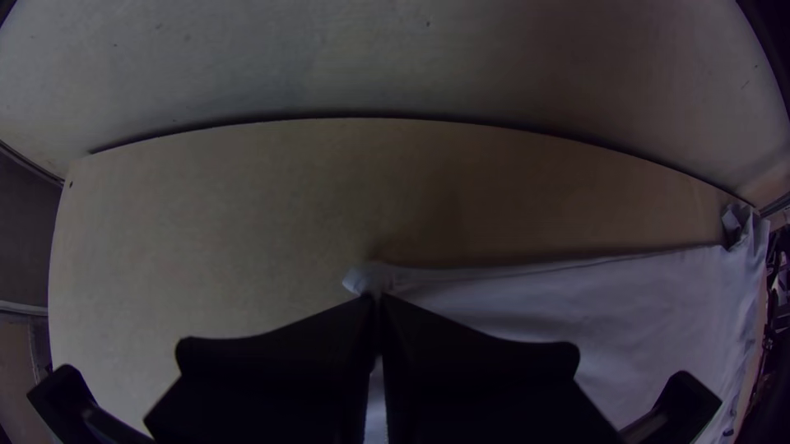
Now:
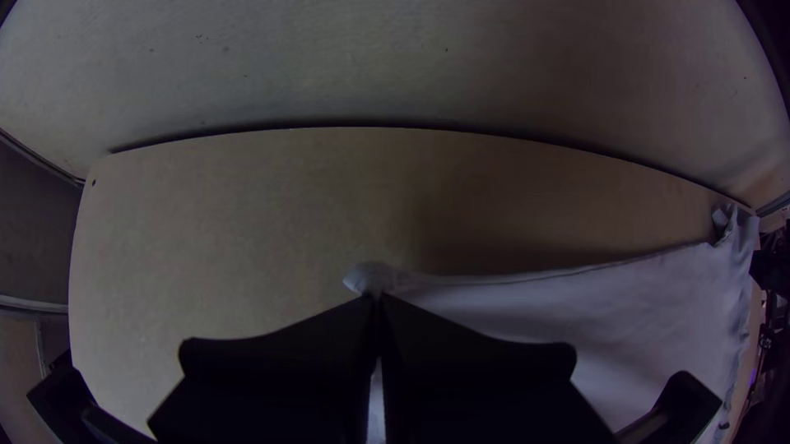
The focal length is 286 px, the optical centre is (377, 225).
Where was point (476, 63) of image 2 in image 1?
[465, 41]
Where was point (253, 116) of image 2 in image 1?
[223, 110]
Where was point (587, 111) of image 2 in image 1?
[593, 99]
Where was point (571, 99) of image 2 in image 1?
[576, 85]
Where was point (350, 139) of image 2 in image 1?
[322, 131]
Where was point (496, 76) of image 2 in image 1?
[490, 56]
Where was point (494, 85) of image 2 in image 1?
[488, 67]
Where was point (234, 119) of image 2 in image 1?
[205, 115]
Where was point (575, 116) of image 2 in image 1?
[580, 104]
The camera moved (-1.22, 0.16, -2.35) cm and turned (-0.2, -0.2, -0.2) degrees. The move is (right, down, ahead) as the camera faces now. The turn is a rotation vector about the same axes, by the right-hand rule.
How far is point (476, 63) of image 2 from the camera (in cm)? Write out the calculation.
In image 1: (465, 41)
Lens distortion: too large to triangulate
Depth by eye ~ 13.6 cm
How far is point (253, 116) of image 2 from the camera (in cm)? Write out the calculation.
In image 1: (223, 110)
Lens distortion: too large to triangulate
Depth by eye ~ 18.8 cm
